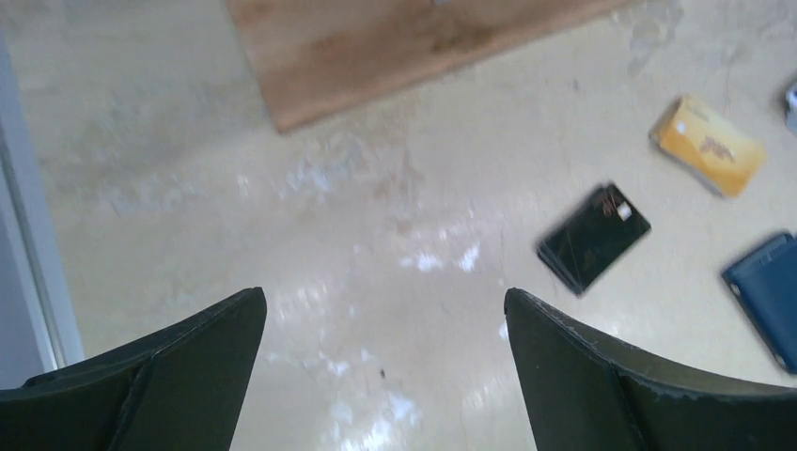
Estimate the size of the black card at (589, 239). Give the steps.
True size ≈ 9.3 cm
Opposite edges: (554, 273), (630, 202)
Size in the image = √((630 − 554)² + (273 − 202)²) = 104 px
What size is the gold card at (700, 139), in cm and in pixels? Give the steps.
True size ≈ 9.4 cm
Opposite edges: (667, 115), (752, 176)
Size in the image = √((752 − 667)² + (176 − 115)²) = 105 px
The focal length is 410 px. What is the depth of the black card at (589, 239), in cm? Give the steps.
Distance from the camera = focal length × true size / size in the image = 410 × 9.3 / 104 = 36.7 cm
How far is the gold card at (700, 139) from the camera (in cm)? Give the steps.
Distance from the camera = focal length × true size / size in the image = 410 × 9.4 / 105 = 36.7 cm
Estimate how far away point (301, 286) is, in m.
0.340
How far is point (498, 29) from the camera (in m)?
0.363
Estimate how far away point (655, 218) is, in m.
0.366
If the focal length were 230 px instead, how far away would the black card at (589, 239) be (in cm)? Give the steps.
Distance from the camera = focal length × true size / size in the image = 230 × 9.3 / 104 = 20.6 cm
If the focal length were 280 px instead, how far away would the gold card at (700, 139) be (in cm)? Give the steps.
Distance from the camera = focal length × true size / size in the image = 280 × 9.4 / 105 = 25.1 cm
